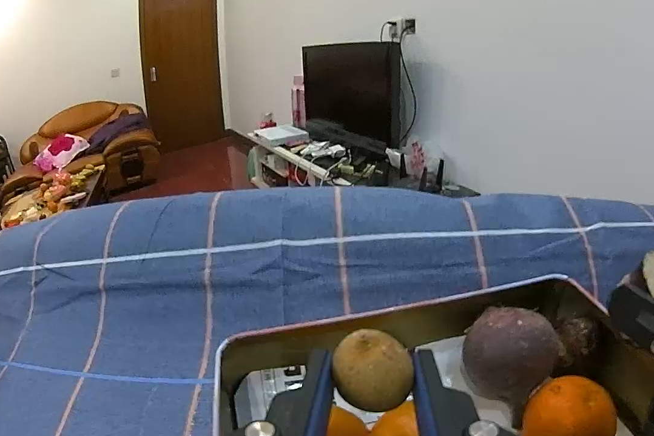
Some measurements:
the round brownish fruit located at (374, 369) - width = 24 mm
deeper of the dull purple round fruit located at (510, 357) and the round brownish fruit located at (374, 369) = the dull purple round fruit
